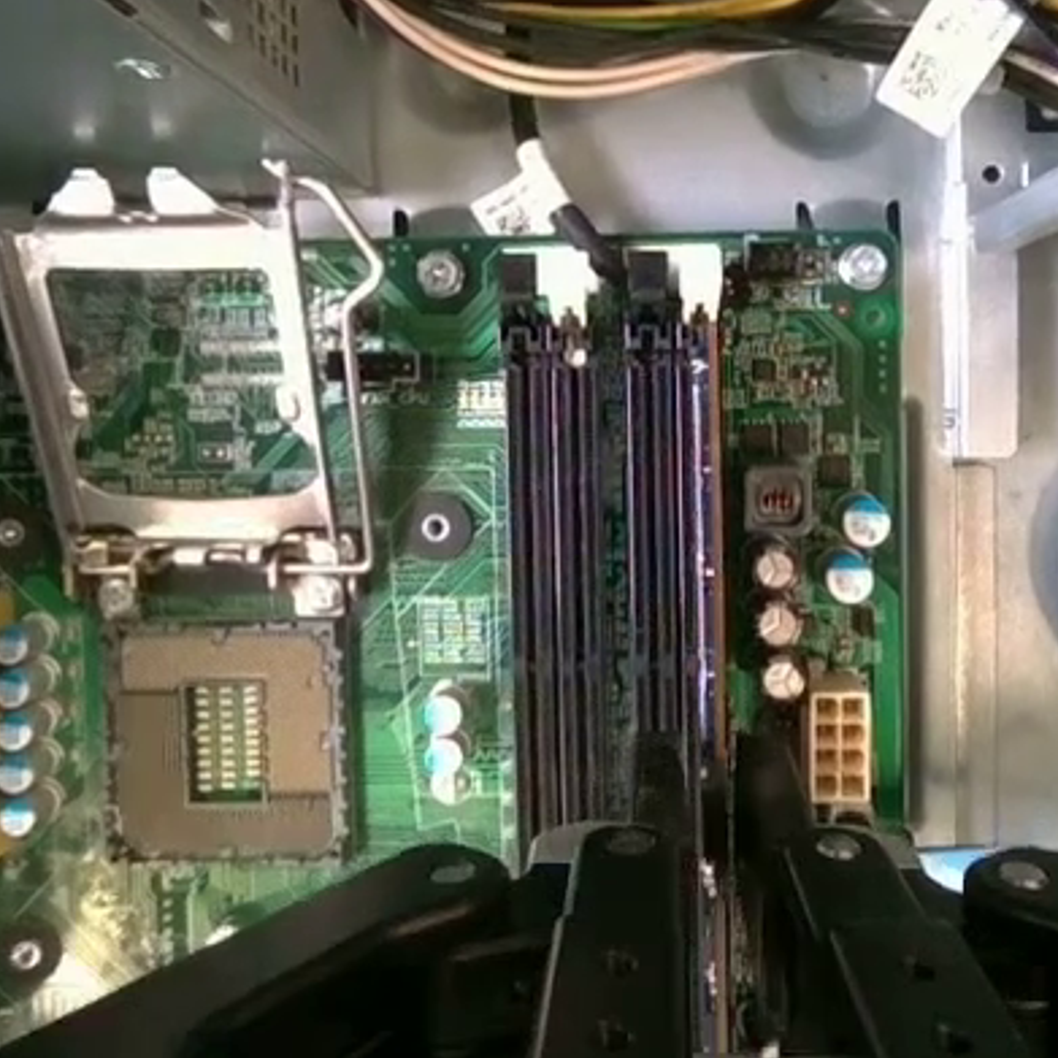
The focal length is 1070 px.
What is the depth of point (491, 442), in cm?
18.3
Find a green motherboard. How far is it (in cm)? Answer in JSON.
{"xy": [815, 358], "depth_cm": 18.3}
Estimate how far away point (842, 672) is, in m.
0.180
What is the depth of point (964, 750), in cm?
19.8
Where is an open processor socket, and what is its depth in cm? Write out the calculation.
Position in the image: (220, 723)
Opposite edges: (224, 625), (229, 858)
Size in pixels = sqrt((229 - 224)**2 + (858 - 625)**2) = 233 px
True size ~ 4.1 cm
Depth = focal length * true size / size in pixels = 1070 * 4.1 / 233 = 18.8 cm
